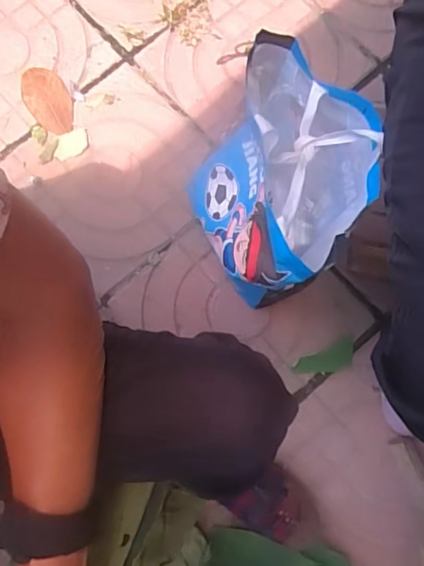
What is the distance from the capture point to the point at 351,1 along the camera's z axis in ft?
3.07

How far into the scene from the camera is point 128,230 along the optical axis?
822 millimetres

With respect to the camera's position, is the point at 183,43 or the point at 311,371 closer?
the point at 311,371

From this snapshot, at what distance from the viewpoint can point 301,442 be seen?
764 mm

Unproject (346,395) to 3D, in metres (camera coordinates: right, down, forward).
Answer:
(0.200, 0.168, 0.786)

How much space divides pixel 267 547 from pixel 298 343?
11.33 inches

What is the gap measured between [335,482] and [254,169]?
17.75 inches

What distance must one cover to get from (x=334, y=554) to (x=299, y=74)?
626 mm

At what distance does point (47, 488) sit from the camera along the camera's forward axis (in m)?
0.31

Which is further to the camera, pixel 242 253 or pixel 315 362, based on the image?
pixel 315 362

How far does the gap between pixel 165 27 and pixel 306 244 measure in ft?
1.59

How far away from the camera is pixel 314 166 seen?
2.369ft

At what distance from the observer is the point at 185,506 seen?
514 mm

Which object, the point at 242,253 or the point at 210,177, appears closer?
the point at 242,253

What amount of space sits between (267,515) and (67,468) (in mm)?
446

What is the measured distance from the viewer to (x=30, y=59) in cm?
87.8

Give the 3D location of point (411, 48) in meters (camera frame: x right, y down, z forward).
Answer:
(0.189, -0.222, 0.508)

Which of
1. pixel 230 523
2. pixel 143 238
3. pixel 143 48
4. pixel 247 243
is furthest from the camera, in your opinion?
pixel 143 48

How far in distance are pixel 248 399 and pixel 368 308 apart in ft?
1.68

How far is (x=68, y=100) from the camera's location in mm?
869

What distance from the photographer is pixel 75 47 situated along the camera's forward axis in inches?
35.19

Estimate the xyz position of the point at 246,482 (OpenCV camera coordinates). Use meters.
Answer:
(0.024, 0.138, 0.362)

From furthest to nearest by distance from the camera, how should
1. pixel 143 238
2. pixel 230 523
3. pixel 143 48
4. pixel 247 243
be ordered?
pixel 143 48 > pixel 143 238 > pixel 230 523 > pixel 247 243
